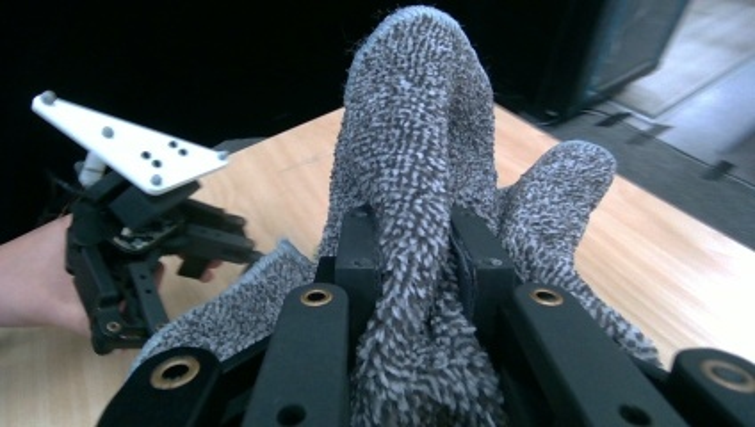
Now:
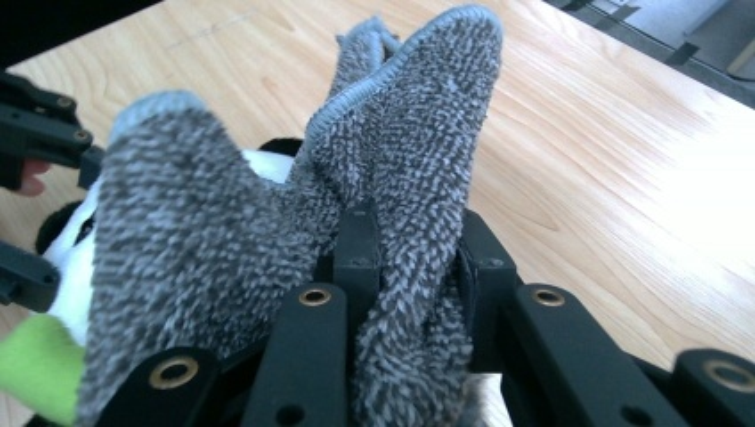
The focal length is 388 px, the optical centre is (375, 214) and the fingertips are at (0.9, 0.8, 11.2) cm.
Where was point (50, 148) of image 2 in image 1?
[230, 252]
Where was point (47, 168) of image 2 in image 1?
[219, 264]
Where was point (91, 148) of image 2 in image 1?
[253, 251]
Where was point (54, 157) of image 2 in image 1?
[230, 258]
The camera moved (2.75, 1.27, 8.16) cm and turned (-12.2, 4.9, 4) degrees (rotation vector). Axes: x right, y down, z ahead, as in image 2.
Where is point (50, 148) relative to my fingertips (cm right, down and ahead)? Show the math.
Match in image 1: (230, 252)
Lens distortion: small
Corrected for the turn = (230, 252) rotated by (12.2, -4.9, -4) degrees = (191, 181)
Parallax in x = 191 - 50 = 141 px
Pixels from centre = 191 - 375 = -184 px
Depth = (focal length × move right - pixels from centre × move ahead) / parallax = (388 × 2.75 - (-184) × 8.16) / 141 = (1067 - (-1501.44)) / 141 = 2568.44 / 141 = 18.2 cm
Right of the camera ≈ -15.4 cm
Down from the camera ≈ -3.1 cm
From the fingertips = (right, down, depth) - fingertips = (-15.4, -3.1, 18.2) - (0.9, 0.8, 11.2) = (-16.3, -3.9, 7.0) cm
Would the fingertips close on that exact spot? no
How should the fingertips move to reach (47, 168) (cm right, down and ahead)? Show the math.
Match in image 1: (219, 264)
Lens distortion: small
Corrected for the turn = (219, 264) rotated by (12.2, -4.9, -4) degrees = (181, 194)
Parallax in x = 181 - 47 = 134 px
Pixels from centre = 181 - 375 = -194 px
Depth = (focal length × move right - pixels from centre × move ahead) / parallax = (388 × 2.75 - (-194) × 8.16) / 134 = (1067 - (-1583.04)) / 134 = 2650.04 / 134 = 19.8 cm
Right of the camera ≈ -17.0 cm
Down from the camera ≈ -2.4 cm
From the fingertips = (right, down, depth) - fingertips = (-17.0, -2.4, 19.8) - (0.9, 0.8, 11.2) = (-17.9, -3.2, 8.6) cm
Would the fingertips close on that exact spot? no
